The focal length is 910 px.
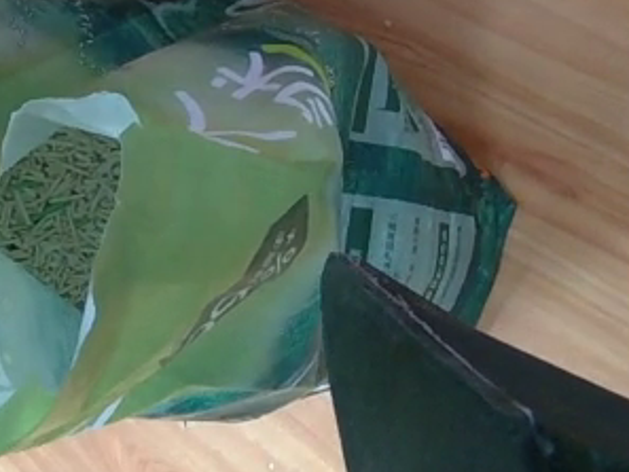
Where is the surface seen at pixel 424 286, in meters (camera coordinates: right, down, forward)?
(0.032, 0.015, 0.296)

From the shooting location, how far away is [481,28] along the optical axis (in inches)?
13.34

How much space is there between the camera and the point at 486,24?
33.8 cm

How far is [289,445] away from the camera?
0.38 metres

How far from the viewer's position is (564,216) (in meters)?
0.34

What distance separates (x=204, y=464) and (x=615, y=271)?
0.18 m

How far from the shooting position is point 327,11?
359mm

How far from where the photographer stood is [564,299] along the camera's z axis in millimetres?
339

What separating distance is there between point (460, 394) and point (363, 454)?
0.04m

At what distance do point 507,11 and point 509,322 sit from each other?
0.11 metres

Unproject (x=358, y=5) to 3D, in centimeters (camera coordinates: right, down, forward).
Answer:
(1.6, -8.8, 35.4)

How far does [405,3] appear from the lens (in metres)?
0.35

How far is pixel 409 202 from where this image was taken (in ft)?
0.93

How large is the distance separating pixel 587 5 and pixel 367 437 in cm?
23.6

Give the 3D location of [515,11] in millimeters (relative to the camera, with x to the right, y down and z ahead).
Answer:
(67, -78, 334)

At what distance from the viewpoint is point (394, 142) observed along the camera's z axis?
27.8 centimetres
